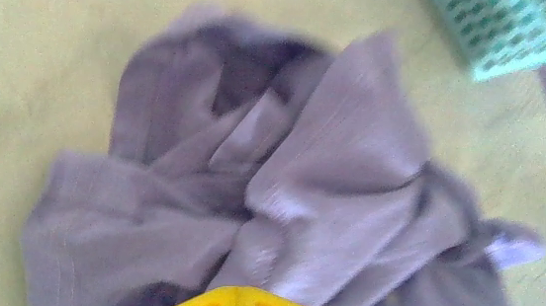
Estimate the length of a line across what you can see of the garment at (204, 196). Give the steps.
True size ~ 20.6 cm
Endpoints: (46, 187), (480, 213)
Size in the image = sqrt((480 - 46)**2 + (213 - 187)**2) = 435 px
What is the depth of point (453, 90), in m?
0.395
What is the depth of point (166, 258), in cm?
15.4
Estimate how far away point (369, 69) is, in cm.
17.2
